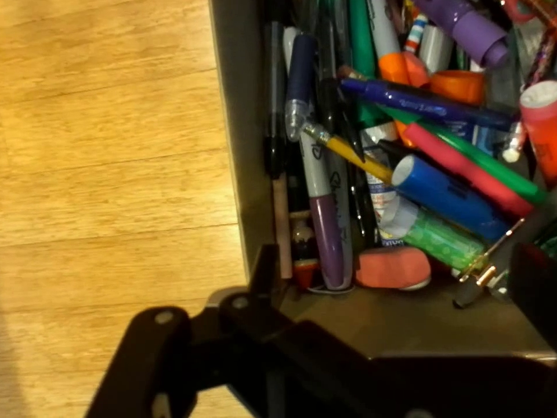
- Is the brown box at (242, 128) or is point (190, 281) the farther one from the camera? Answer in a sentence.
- That's point (190, 281).
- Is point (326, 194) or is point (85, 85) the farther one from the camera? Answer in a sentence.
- That's point (85, 85).
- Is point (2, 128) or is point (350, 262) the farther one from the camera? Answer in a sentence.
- That's point (2, 128).
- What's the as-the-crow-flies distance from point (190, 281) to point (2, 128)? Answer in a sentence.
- I'd say 474 millimetres.
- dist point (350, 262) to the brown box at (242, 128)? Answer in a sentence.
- That's roughly 95 millimetres.
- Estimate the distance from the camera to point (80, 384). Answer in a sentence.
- The depth is 919 millimetres.
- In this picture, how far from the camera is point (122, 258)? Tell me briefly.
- 853 millimetres.
